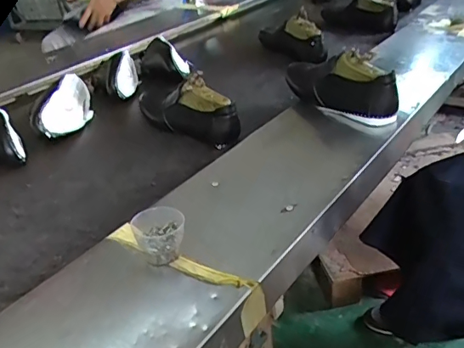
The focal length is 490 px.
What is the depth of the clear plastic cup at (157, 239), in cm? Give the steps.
Edges: (157, 206), (157, 266)
Physical size across the view ≈ 7.3 cm
Size in the image = 266 − 206 = 60 px
Depth = focal length × physical size ÷ size in the image = 490 × 7.3 ÷ 60 = 59.6 cm
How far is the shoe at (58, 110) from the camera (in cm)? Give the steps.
Edges: (37, 131), (86, 85)
Physical size across the view ≈ 14.8 cm
Size in the image = √((86 − 37)² + (131 − 85)²) = 67 px
Depth = focal length × physical size ÷ size in the image = 490 × 14.8 ÷ 67 = 108.2 cm
